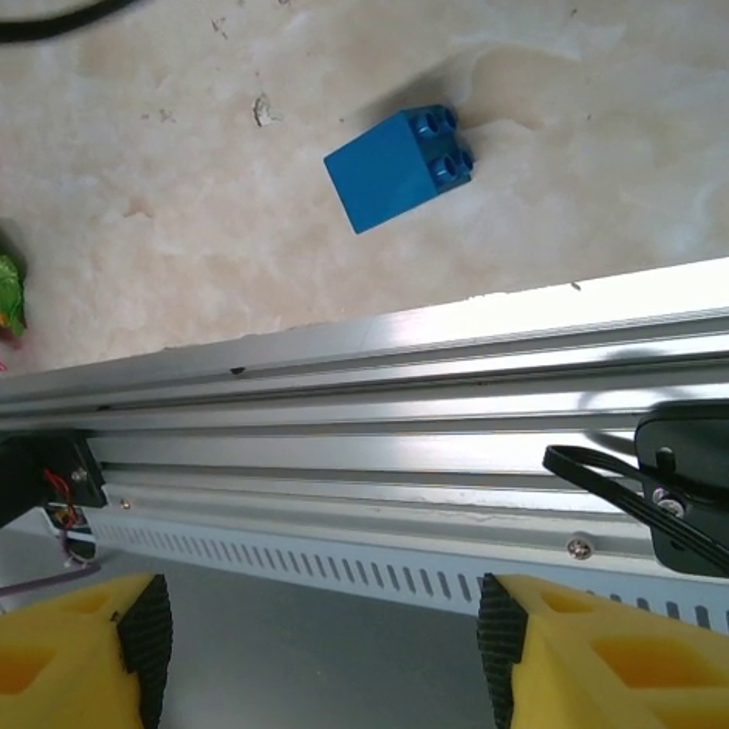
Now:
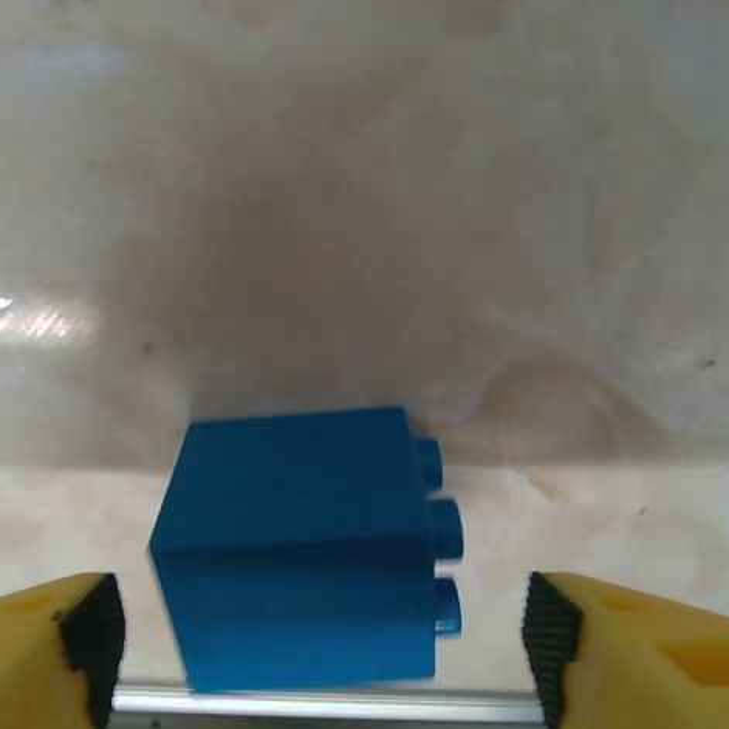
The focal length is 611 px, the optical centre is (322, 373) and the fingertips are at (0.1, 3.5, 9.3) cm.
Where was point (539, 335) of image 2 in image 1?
[482, 39]
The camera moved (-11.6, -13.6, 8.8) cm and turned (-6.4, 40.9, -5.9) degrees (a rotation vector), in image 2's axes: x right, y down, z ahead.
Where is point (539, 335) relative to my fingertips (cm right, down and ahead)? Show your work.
Match in image 1: (482, 39)
Lens distortion: small
With the camera's turn undone = (482, 39) rotated by (6.4, -40.9, 5.9) degrees = (62, -84)
Parallax in x = 62 - 539 = -477 px
Pixels from centre = 62 - 322 = -260 px
Depth = (focal length × move right - pixels from centre × move ahead) / parallax = (611 × (-11.6) - (-260) × 8.8) / (-477) = (-7087.6 - (-2288)) / (-477) = -4799.6 / (-477) = 10.1 cm
Right of the camera = (x - centre x) × depth / focal length = (539 - 322) × 10.1 / 611 = 3.6 cm
Down from the camera = (y - centre y) × depth / focal length = (335 - 373) × 10.1 / 611 = -0.6 cm
From the fingertips = (right, down, depth) - fingertips = (3.6, -0.6, 10.1) - (0.1, 3.5, 9.3) = (3.5, -4.1, 0.8) cm
Between the fingers? no
